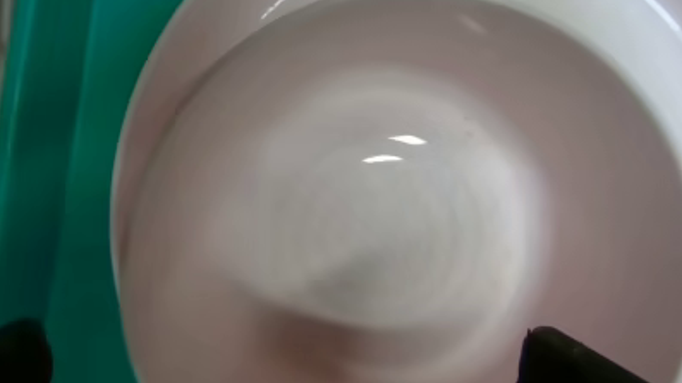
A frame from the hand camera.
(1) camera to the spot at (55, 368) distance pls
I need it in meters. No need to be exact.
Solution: Approx. 0.16 m.
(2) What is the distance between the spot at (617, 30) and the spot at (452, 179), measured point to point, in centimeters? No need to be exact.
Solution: Approx. 6 cm.
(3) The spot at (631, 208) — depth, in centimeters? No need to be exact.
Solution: Approx. 17 cm.
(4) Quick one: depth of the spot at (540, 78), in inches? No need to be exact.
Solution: Approx. 6 in.
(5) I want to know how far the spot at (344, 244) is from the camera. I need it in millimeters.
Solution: Approx. 163 mm.
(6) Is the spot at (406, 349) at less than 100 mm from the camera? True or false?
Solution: False.
